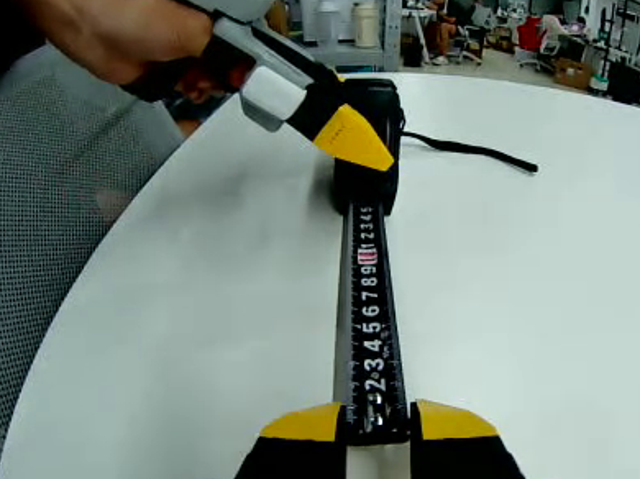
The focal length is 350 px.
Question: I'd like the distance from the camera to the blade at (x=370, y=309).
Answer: 15.7 centimeters

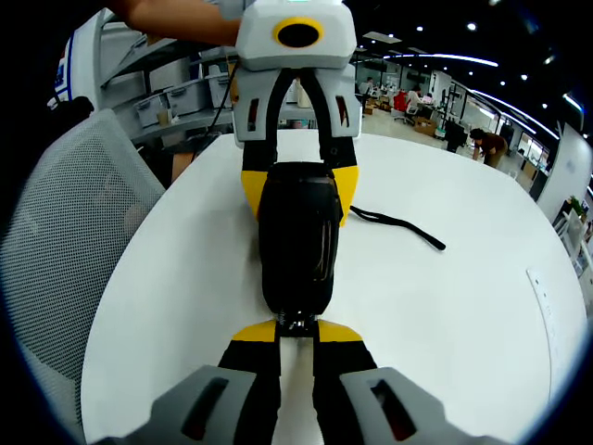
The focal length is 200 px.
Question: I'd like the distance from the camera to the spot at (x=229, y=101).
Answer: 92.2 centimeters

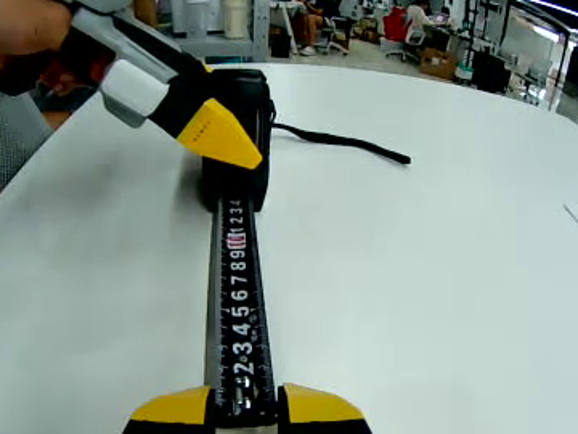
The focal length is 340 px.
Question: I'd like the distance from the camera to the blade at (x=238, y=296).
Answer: 15.4 centimeters

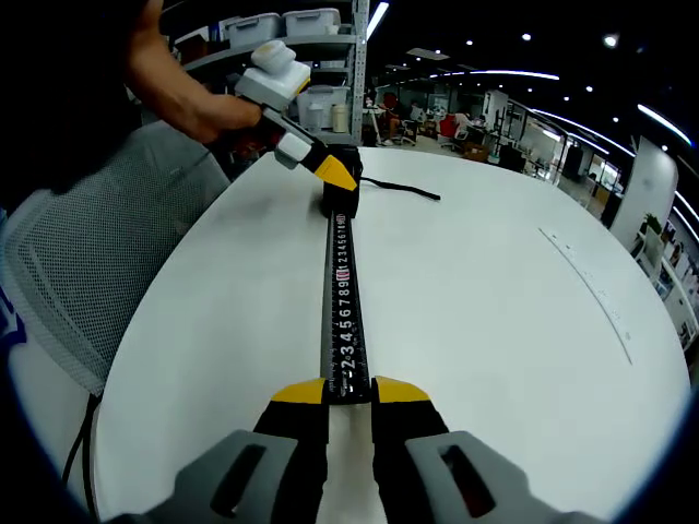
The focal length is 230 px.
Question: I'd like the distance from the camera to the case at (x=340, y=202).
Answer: 26.8 centimeters

